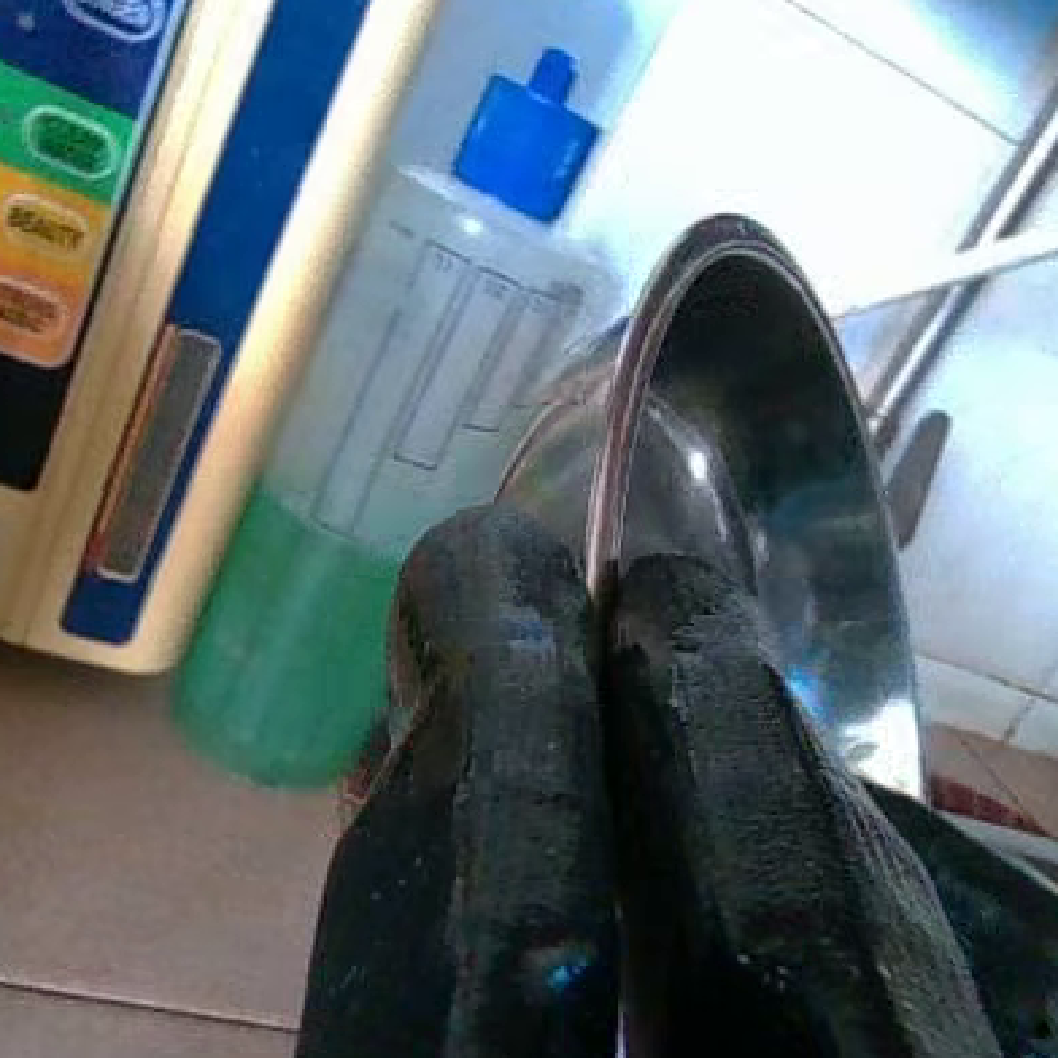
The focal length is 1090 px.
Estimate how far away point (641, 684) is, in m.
0.08
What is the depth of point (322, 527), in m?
0.28
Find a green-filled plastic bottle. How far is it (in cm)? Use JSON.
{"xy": [460, 298], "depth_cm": 25.7}
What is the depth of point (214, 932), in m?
0.26
